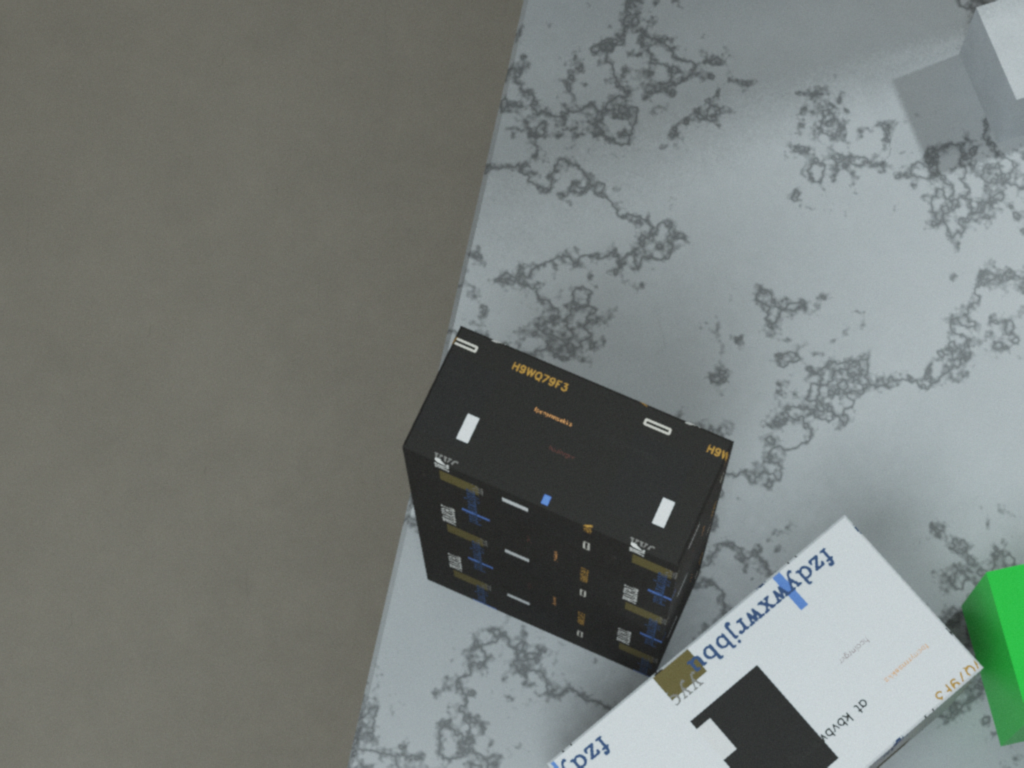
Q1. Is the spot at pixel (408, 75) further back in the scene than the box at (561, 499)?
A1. yes

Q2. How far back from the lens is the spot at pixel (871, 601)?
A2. The estimated depth of the spot at pixel (871, 601) from the camera is 77.5cm.

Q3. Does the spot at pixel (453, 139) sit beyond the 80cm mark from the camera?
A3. yes

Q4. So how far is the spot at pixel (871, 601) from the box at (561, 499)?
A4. From the spot at pixel (871, 601) to the box at (561, 499) it is 13.7cm.

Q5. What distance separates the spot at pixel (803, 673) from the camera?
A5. The camera sees the spot at pixel (803, 673) at a depth of 76.8cm.

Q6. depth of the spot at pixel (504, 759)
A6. The camera's distance to the spot at pixel (504, 759) comes out to 83.2cm.

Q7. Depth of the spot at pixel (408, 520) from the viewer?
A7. From the viewpoint of this photo, the spot at pixel (408, 520) is 85.9cm away.

